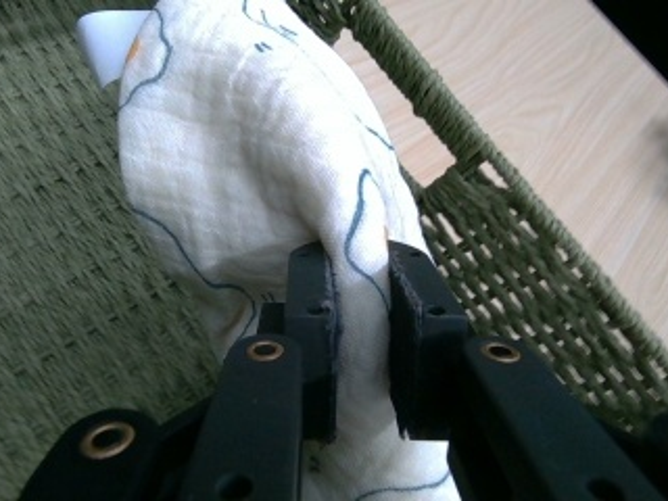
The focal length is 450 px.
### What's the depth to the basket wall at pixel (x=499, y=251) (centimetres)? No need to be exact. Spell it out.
Twenty centimetres.

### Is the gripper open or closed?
The gripper is closed on the fabric between its jaws.

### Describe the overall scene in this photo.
A black gripper is holding a white cloth with thin blue wavy lines on it. The cloth is over a green woven basket, which sits on a light wood-grain surface. Part of a smooth white object shows at the upper left.

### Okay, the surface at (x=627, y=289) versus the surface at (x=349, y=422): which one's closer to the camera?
The surface at (x=349, y=422).

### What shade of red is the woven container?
It isn't red; it's green.

